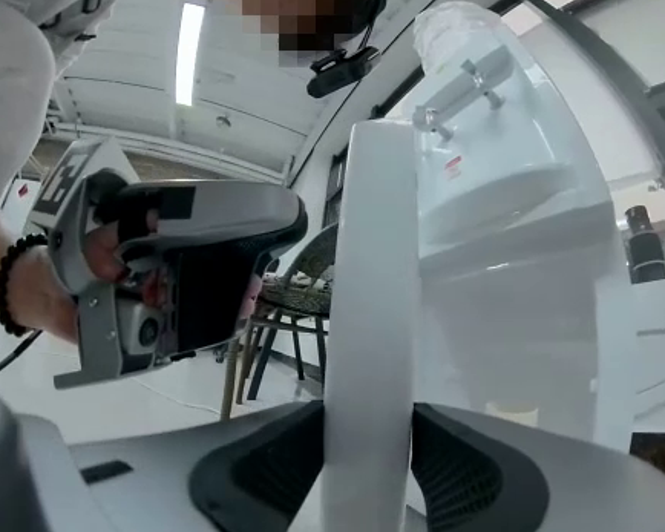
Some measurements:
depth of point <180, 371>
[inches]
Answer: The depth is 53.4 inches.
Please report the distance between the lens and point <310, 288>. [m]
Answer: Estimated at 0.557 metres.
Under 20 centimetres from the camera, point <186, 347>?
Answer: Yes.
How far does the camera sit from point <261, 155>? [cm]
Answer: Looks like 345.3 centimetres.
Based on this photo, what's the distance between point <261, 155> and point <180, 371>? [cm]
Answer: The distance is about 315.5 centimetres.
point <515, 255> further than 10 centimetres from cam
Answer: Yes.
